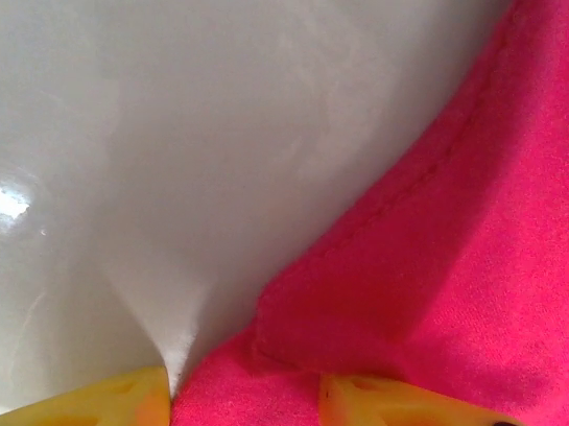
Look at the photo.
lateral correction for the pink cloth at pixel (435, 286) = right
